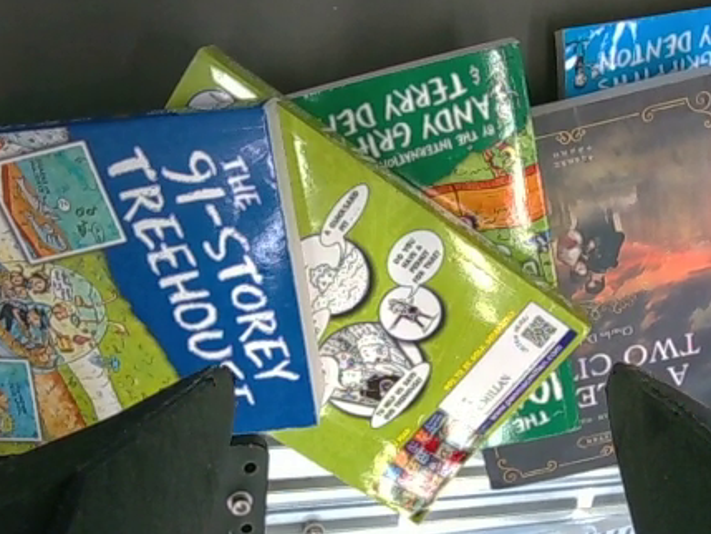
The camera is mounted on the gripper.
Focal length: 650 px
Measured from the camera, the spot at <237, 68> is 25 cm away.
From where the picture was taken, the spot at <73, 178> is about 24 cm away.
The z-distance from the camera to the spot at <478, 223> is 28 cm.
